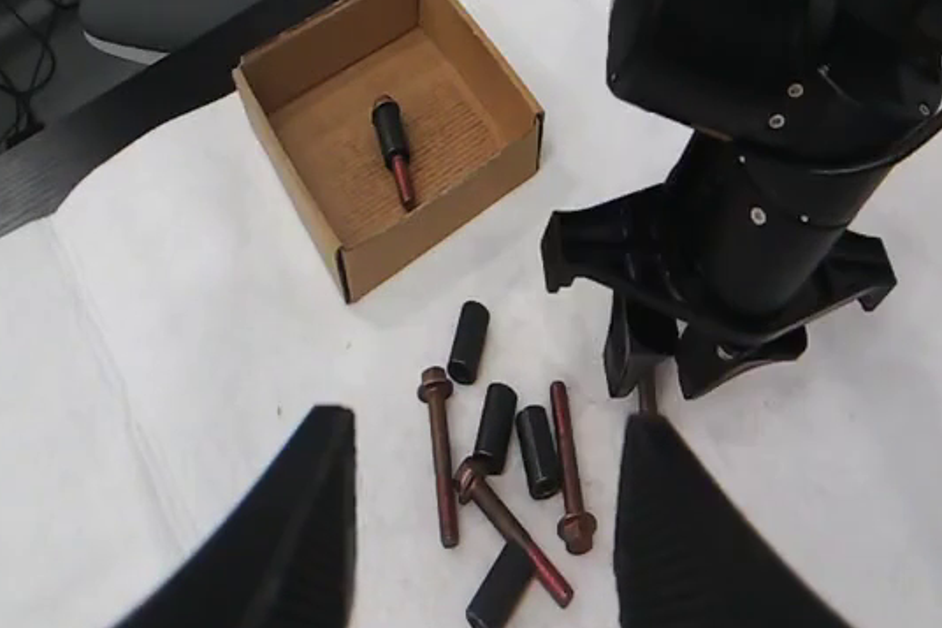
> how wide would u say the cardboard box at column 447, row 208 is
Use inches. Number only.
5.6
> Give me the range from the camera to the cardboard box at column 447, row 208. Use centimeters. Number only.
45.5
